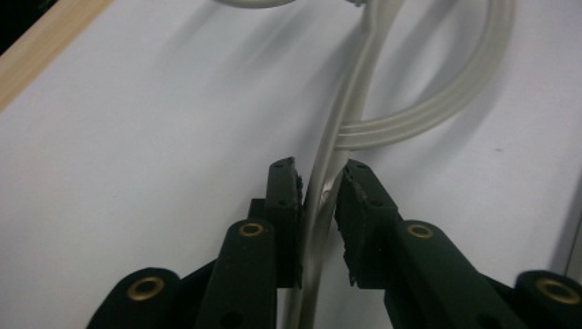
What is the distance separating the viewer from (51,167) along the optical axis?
0.171 m

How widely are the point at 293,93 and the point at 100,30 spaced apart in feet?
0.507

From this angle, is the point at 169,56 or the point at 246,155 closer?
the point at 246,155

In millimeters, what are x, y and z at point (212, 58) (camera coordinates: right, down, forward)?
(-44, -60, 168)

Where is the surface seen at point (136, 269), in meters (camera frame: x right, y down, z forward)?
(-0.070, 0.048, 0.135)

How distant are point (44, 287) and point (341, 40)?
0.625ft

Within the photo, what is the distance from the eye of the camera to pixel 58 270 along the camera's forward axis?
5.71 inches

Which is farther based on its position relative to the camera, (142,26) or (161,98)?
(142,26)

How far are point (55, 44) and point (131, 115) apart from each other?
0.442ft

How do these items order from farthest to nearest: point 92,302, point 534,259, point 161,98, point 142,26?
point 142,26
point 161,98
point 92,302
point 534,259

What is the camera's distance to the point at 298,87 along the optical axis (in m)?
0.147

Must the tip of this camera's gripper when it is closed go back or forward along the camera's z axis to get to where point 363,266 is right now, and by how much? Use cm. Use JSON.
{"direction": "back", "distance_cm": 3.7}

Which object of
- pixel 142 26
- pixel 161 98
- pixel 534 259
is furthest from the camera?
pixel 142 26

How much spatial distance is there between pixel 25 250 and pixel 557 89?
0.848 feet

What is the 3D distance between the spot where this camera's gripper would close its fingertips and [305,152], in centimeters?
1.5

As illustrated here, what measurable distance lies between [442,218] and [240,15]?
0.152 meters

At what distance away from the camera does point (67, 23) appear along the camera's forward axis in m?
0.240

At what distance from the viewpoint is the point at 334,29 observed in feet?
0.506

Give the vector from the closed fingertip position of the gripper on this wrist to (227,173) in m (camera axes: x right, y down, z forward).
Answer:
(-0.040, -0.002, 0.027)

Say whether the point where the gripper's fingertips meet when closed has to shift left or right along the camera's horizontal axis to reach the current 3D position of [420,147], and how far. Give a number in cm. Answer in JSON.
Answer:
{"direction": "right", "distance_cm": 3.5}

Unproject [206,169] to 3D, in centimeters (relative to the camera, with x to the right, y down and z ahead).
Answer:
(-4.0, 0.3, 14.3)

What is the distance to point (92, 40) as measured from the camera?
20.2 centimetres

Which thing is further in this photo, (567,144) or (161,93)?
(161,93)

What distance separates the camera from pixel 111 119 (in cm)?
17.1

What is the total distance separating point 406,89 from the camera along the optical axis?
122mm

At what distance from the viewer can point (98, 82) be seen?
18.5 cm

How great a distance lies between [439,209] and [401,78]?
0.057 meters
